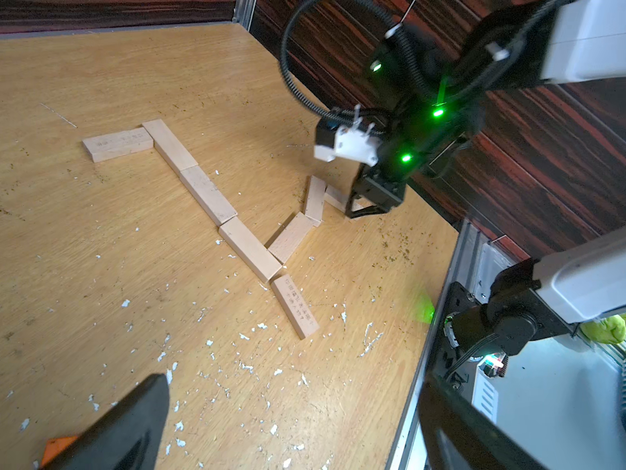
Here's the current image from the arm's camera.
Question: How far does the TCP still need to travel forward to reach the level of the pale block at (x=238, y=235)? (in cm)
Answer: 24.4 cm.

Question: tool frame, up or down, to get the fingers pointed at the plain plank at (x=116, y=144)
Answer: Up.

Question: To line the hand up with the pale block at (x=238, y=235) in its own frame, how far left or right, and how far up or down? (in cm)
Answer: 6.4 cm left; 6.5 cm down.

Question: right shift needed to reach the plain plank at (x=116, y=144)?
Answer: No.

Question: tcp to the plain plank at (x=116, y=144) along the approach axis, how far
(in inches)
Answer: 11.3 in.

